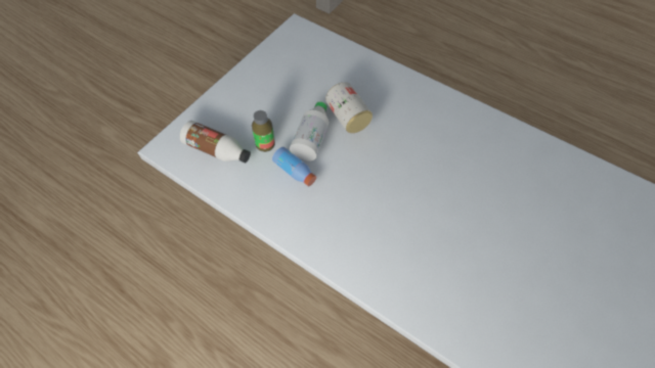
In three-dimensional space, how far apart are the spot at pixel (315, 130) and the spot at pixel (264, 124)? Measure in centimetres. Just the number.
12
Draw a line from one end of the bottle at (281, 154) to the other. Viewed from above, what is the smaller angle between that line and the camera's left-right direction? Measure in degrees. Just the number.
42
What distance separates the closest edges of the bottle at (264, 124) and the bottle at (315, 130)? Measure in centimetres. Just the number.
5
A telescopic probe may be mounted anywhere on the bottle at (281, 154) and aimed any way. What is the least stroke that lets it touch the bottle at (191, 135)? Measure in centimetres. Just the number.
5
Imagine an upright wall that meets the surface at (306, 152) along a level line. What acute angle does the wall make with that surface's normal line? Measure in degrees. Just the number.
89
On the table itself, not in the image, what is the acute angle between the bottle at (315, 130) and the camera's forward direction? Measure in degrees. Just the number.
14
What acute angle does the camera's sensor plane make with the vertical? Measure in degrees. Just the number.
60
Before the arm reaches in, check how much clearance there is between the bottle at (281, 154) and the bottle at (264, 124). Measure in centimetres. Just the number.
3
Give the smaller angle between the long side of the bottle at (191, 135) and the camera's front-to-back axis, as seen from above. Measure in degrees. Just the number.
66
